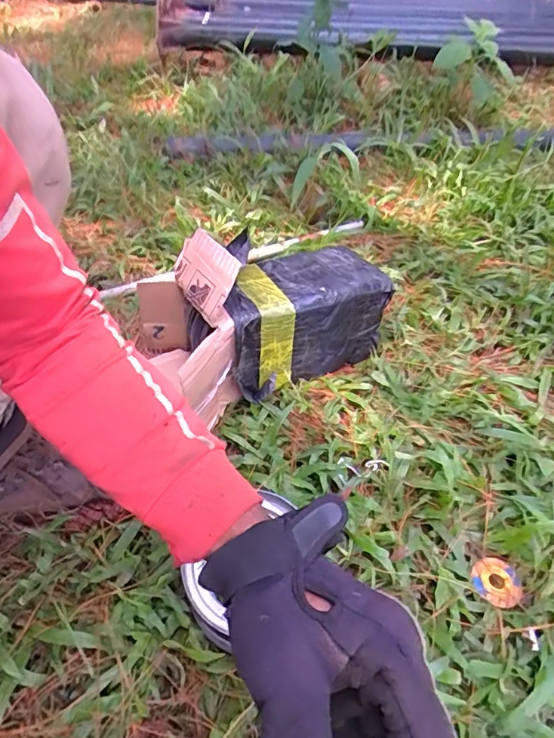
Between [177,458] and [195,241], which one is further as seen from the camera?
[195,241]

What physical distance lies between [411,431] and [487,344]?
23.2 cm

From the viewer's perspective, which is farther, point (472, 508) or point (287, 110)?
point (287, 110)

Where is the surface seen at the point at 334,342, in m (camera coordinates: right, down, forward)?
(0.084, -0.038, 0.723)

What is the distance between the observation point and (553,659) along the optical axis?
0.448 metres

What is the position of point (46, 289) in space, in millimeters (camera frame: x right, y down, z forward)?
(-146, -50, 314)

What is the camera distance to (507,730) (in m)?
0.416

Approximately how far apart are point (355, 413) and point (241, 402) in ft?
0.515

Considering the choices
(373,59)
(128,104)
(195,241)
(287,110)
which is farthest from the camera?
(373,59)

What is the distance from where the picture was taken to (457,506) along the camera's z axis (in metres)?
0.574

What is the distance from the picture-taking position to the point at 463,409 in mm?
687

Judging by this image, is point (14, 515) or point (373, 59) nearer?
point (14, 515)

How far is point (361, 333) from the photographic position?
743mm

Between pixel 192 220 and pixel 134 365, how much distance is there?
774mm

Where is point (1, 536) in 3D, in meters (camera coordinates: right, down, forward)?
(-0.296, 0.181, 0.536)

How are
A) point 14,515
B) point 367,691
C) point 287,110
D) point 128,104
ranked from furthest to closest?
1. point 128,104
2. point 287,110
3. point 14,515
4. point 367,691

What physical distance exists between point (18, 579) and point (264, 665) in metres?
0.374

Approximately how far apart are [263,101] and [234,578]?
170.0 centimetres

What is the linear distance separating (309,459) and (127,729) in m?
0.323

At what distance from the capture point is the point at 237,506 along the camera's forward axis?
0.309m

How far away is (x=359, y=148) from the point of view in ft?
4.716

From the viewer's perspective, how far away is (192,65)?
2017 millimetres

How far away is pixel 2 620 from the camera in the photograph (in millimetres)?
463
